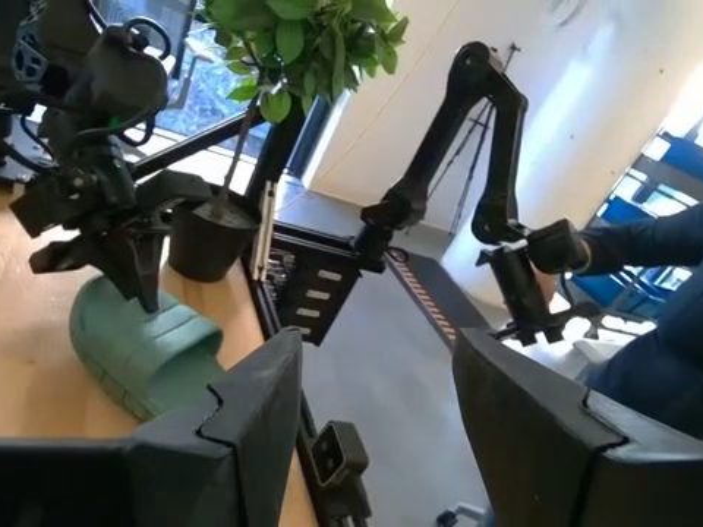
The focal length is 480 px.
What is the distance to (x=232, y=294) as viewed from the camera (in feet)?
2.065

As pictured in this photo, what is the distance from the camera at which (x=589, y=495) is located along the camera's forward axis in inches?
2.33

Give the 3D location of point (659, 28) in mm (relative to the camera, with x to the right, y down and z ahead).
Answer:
(1699, -1300, 2715)

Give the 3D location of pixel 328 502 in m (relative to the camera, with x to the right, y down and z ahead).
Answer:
(-0.020, 0.208, 0.407)

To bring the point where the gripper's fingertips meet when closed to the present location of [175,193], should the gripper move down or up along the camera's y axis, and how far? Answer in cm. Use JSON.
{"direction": "up", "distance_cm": 7.7}

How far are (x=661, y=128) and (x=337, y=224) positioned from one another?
1.967m

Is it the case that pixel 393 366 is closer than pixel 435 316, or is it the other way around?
pixel 393 366

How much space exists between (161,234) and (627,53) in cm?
318.5

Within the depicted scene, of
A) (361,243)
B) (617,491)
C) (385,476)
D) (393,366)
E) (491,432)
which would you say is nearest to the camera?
(617,491)

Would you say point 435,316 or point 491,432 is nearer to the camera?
point 491,432

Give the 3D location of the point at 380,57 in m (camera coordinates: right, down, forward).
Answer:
(0.029, -0.215, 0.500)

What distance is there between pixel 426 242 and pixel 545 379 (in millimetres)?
3745

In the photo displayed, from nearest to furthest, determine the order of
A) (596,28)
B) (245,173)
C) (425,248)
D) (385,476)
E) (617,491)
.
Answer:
(617,491), (245,173), (385,476), (596,28), (425,248)

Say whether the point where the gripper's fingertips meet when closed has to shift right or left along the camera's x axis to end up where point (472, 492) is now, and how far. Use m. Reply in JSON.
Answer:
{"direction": "right", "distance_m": 0.432}

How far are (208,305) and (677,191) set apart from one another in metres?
3.014

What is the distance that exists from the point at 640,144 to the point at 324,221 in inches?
74.59

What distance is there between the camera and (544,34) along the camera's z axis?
298.3cm

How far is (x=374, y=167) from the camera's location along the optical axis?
3331 mm

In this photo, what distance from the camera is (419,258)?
11.993 ft

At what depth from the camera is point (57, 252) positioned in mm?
423

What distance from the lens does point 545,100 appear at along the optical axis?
3.078 m

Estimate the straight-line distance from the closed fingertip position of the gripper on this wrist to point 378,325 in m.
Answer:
2.387

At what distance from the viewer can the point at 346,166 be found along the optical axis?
3279 millimetres

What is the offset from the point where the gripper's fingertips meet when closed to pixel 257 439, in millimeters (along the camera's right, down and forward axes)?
(-17, 5, -44)

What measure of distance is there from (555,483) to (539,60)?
3.450 metres

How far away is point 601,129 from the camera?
292.9 centimetres

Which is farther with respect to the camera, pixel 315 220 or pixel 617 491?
pixel 315 220
